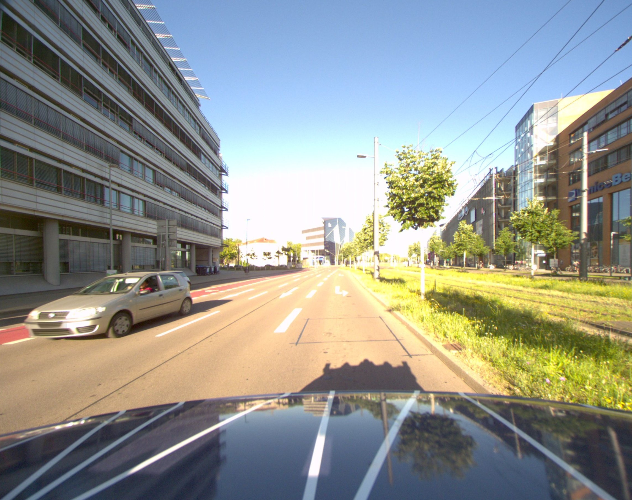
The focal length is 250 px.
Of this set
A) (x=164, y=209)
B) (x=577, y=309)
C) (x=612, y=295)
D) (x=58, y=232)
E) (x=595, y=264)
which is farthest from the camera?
(x=595, y=264)

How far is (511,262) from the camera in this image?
54.9 meters

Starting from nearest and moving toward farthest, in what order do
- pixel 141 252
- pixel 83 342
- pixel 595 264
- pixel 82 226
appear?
pixel 83 342, pixel 82 226, pixel 141 252, pixel 595 264

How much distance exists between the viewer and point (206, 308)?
10408 mm

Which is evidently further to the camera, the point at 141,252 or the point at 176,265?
the point at 176,265

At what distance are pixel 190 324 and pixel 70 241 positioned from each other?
16.0m

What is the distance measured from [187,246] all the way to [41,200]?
19.0 metres

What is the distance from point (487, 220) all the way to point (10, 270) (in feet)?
250

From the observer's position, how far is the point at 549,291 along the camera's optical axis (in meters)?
13.3

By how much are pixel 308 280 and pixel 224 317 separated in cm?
1564

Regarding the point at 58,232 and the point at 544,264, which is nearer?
the point at 58,232

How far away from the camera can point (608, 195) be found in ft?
101

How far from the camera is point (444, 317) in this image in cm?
632

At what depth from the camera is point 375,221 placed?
1616cm

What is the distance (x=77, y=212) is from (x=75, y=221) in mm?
560

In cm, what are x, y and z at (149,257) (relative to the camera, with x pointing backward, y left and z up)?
(-2555, 1605, -85)

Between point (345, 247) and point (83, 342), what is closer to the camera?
point (83, 342)

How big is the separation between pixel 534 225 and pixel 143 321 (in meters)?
24.2

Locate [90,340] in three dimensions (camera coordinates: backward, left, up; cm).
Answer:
(-543, 465, -189)

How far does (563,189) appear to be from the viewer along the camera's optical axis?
39.9 m

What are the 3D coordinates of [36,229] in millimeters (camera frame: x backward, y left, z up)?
(-15809, 16076, 1117)

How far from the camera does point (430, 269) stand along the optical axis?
127ft

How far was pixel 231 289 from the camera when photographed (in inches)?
714
